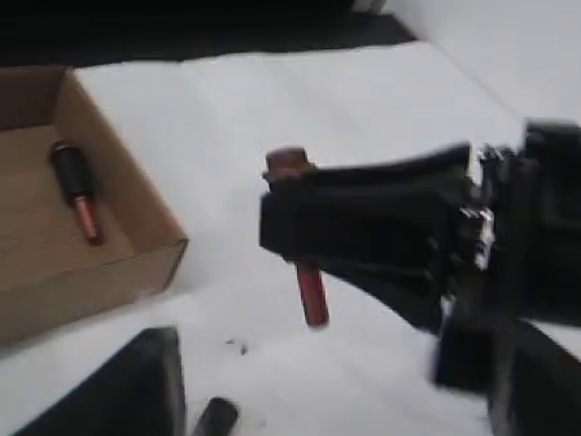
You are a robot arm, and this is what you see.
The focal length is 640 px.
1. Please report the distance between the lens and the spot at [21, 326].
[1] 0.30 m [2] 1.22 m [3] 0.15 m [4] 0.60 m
1
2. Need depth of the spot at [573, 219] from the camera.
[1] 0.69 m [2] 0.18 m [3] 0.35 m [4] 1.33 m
2
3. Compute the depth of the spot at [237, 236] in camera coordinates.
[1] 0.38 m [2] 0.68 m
1
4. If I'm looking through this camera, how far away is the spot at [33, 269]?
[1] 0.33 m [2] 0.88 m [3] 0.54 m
1
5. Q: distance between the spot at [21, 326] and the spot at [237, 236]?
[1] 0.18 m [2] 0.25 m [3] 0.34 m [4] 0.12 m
4
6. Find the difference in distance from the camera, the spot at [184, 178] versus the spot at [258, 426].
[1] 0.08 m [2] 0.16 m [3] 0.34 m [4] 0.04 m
1
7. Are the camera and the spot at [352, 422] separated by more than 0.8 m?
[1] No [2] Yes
1
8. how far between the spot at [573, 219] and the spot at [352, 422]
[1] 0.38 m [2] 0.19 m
2
